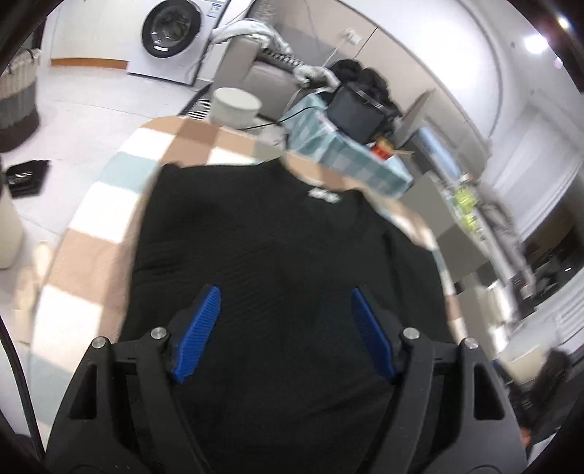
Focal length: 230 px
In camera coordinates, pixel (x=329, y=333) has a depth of 22.0 centimetres.
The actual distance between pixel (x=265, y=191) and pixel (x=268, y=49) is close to 167.9 centimetres.
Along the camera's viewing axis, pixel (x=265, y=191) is 30.0 centimetres out.
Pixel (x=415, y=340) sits 6.4 centimetres from the camera.
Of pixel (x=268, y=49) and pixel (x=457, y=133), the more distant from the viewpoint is pixel (x=457, y=133).
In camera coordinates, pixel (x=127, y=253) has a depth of 18.5 centimetres.
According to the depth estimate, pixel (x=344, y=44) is 178.7 centimetres from the camera.
